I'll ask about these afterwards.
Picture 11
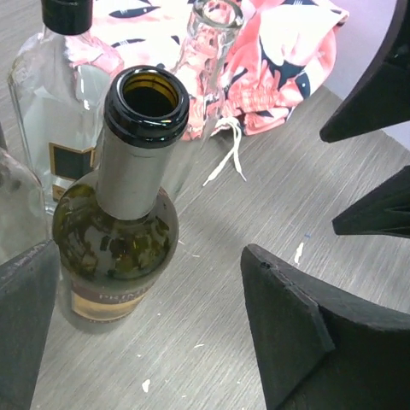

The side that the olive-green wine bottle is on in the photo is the left.
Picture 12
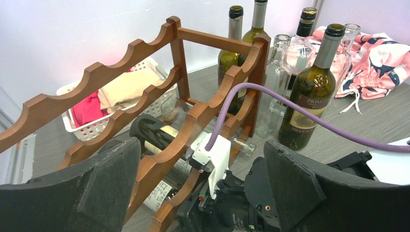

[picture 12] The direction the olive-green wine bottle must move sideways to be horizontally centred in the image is left.
